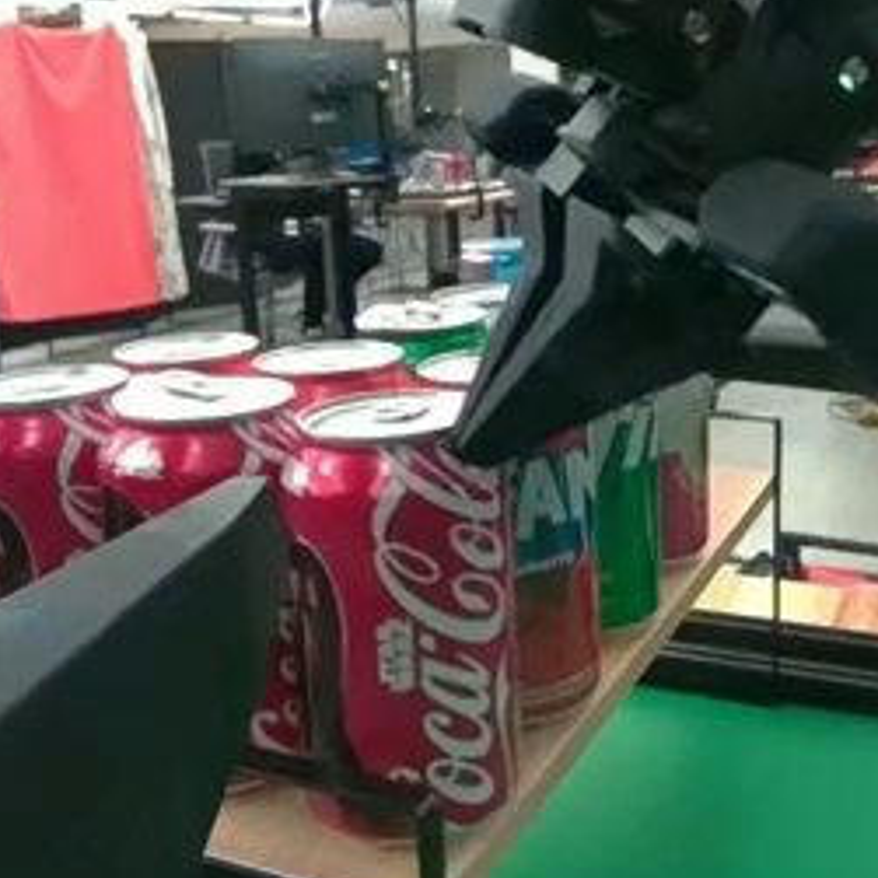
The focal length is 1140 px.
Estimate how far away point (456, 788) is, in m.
0.32
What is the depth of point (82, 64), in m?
5.14
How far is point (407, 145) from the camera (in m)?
4.56
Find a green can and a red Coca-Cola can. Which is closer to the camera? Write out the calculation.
Green can: pixel (627, 477), depth ≈ 43.2 cm
Red Coca-Cola can: pixel (393, 512), depth ≈ 29.8 cm
Compare the depths: 29.8 < 43.2
Closer to the camera: red Coca-Cola can
